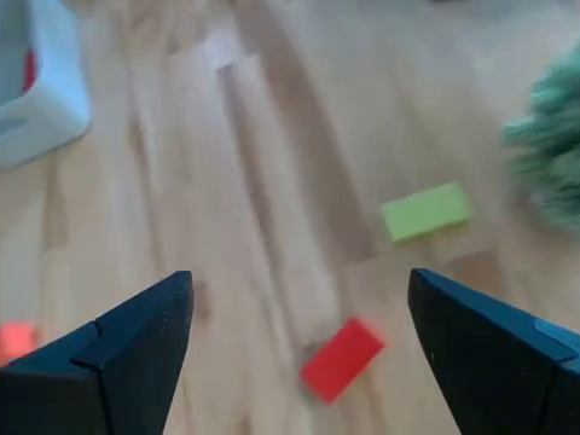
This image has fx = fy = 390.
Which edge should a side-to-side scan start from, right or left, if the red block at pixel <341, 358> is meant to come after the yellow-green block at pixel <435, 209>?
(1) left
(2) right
(2) right
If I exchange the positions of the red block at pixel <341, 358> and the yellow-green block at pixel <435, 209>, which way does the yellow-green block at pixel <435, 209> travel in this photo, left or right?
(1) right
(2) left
(2) left
